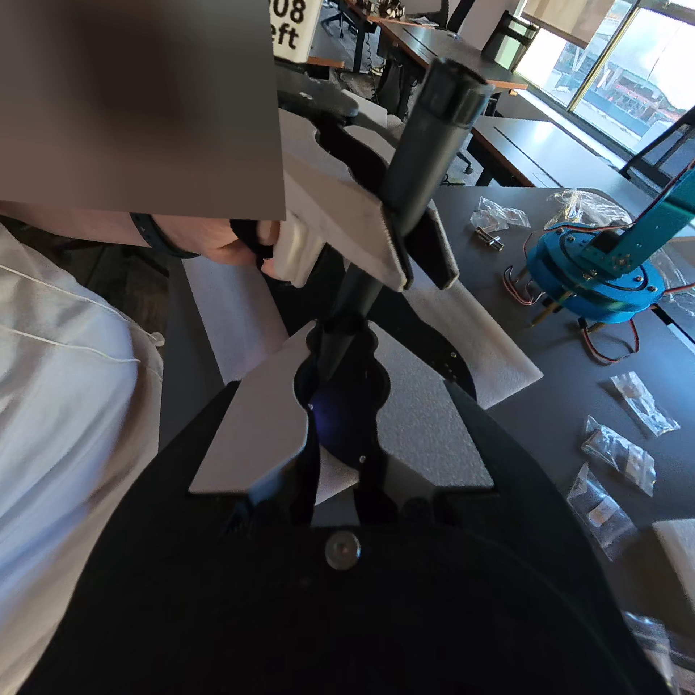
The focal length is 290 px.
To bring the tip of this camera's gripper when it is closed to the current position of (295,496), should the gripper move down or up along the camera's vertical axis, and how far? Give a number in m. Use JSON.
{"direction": "down", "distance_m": 0.051}

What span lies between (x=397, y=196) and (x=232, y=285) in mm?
243

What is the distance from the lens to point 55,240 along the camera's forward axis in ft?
5.098

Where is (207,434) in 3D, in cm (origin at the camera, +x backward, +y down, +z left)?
(-7.6, 2.3, 3.7)

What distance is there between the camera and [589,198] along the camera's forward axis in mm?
520

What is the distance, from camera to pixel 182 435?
0.076m

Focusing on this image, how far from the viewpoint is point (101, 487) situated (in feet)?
0.716

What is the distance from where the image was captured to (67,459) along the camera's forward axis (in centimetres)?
19.4

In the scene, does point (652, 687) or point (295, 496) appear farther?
point (295, 496)

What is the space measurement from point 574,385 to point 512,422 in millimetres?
95

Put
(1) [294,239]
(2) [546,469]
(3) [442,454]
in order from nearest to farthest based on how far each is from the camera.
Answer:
(3) [442,454]
(1) [294,239]
(2) [546,469]

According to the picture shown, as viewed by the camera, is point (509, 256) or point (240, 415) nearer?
point (240, 415)

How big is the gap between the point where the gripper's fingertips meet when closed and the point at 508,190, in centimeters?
52.4

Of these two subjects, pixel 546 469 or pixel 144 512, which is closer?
pixel 144 512

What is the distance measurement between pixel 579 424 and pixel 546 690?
0.307m

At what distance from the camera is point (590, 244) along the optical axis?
0.286 metres

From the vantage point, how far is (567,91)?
3.276m

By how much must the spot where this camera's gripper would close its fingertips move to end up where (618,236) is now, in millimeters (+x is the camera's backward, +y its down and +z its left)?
(-118, -90, -253)

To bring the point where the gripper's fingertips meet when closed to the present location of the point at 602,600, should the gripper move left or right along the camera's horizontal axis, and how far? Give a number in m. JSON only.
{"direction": "right", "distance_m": 0.043}

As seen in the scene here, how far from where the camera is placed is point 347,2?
300.3 centimetres

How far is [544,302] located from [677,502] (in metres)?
0.209

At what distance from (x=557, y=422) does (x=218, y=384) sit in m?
0.305

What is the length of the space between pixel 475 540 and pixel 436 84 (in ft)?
0.323

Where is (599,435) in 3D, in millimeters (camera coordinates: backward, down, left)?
(-268, 81, -231)

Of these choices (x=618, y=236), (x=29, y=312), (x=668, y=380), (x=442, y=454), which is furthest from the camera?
(x=668, y=380)

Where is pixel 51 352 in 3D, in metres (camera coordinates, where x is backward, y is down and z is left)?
(-0.191, 0.003, 0.194)

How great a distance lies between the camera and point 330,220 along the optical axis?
0.303ft
